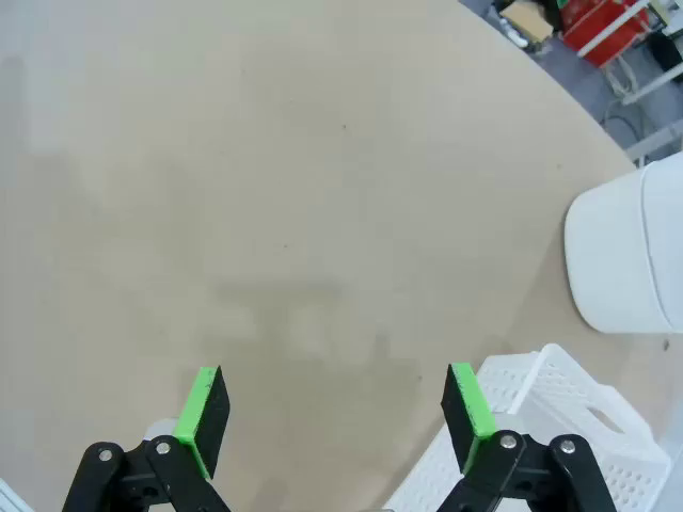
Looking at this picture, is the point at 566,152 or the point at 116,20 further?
the point at 566,152

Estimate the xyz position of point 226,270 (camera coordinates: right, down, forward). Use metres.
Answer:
(-0.075, 0.002, 0.242)

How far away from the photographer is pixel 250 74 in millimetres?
262

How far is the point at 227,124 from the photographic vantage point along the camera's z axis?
254 millimetres

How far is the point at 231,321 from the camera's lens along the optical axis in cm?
23.8

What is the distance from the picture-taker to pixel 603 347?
11.48 inches

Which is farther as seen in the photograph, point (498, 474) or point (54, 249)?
point (54, 249)

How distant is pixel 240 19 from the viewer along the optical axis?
26.7 centimetres

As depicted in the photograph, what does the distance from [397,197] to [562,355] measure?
15.4 centimetres

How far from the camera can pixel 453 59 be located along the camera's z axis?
0.980 ft

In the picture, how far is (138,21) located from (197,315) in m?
0.254

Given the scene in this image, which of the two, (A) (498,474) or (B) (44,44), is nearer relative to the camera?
(A) (498,474)

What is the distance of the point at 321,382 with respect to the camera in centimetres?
24.4

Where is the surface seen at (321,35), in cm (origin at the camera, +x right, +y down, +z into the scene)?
(-1.8, -18.9, 27.8)

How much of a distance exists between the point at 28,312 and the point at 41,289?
2.0 cm

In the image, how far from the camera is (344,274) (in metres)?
0.256

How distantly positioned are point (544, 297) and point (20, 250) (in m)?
0.408

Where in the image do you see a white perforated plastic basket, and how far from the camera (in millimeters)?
(566, 417), 250 millimeters
